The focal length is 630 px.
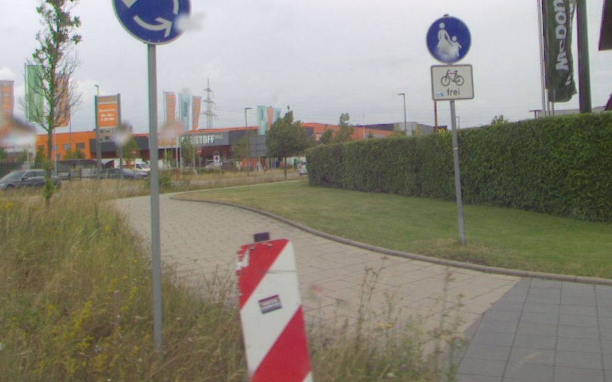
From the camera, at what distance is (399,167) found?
17132 mm

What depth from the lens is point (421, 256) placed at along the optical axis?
301 inches

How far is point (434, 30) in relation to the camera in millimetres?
7894

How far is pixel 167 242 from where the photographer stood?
10351 mm

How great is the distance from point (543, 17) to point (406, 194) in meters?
9.98

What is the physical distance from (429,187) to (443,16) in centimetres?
764

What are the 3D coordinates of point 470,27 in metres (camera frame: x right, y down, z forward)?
(2.17, -2.05, 8.02)

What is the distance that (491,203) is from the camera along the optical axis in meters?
12.7

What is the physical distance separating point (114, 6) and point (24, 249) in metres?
5.29

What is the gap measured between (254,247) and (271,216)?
3.85 metres

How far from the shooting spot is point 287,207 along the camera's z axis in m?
14.4

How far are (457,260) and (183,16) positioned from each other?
444cm

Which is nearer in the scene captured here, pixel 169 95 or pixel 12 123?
pixel 12 123

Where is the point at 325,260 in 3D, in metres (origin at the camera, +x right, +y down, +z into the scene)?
(0.26, 0.83, 8.01)

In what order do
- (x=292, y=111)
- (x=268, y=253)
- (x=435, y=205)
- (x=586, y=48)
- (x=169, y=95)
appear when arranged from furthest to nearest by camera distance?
(x=169, y=95) → (x=586, y=48) → (x=292, y=111) → (x=435, y=205) → (x=268, y=253)

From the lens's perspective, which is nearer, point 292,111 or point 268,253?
point 268,253

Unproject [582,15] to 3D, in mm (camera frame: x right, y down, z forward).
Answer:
(23716, -14446, 51763)

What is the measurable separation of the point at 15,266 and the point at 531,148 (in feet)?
27.9

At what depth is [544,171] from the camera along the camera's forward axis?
10957 millimetres

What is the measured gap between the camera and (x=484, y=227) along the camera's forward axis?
1016cm

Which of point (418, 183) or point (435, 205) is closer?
point (435, 205)

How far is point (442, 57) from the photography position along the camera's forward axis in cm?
791

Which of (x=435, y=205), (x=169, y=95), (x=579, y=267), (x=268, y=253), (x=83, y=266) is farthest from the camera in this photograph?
(x=169, y=95)
